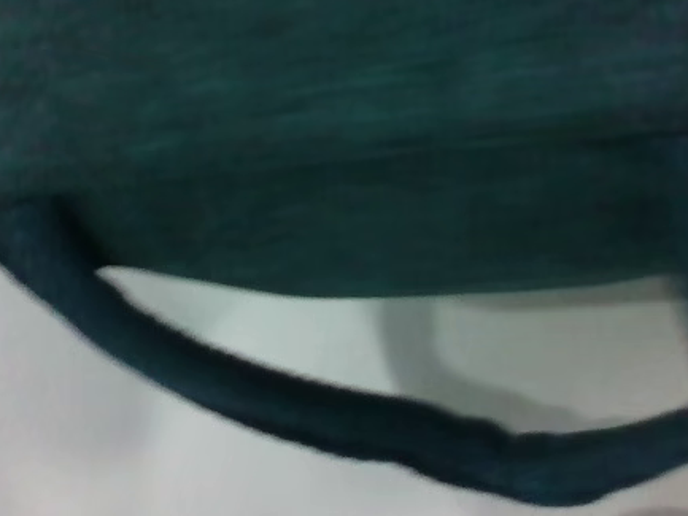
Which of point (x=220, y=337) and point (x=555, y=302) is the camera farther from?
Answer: Point (x=220, y=337).
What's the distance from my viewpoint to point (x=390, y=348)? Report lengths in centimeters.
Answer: 28.4 centimetres.
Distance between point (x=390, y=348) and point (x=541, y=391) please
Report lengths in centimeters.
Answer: 4.6 centimetres.
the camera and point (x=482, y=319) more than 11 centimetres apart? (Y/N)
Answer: Y.
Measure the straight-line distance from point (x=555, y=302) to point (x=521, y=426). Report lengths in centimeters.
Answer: 3.5 centimetres.
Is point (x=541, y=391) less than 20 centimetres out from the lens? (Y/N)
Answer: N.
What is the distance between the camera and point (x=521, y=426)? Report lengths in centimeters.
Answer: 26.6 centimetres.
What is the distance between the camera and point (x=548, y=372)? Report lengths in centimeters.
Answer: 26.4 centimetres.
